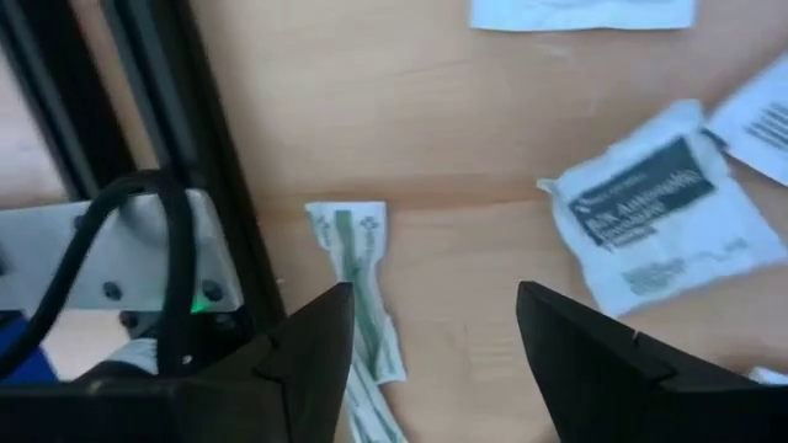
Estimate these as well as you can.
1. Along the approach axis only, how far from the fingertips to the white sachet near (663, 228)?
1.7 cm.
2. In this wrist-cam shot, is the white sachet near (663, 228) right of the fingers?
Yes.
